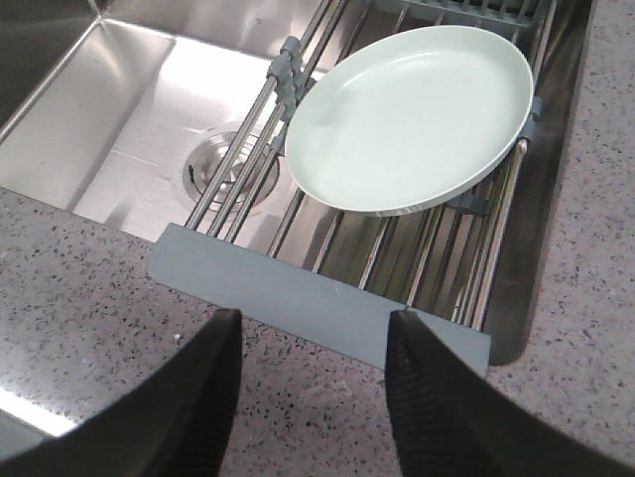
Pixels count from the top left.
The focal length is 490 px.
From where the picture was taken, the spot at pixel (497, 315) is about 0.28 m away.
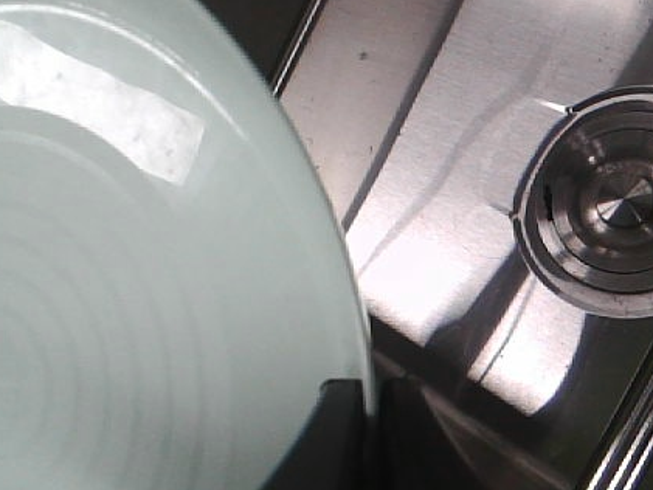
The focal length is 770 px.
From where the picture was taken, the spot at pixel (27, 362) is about 0.17 m away.
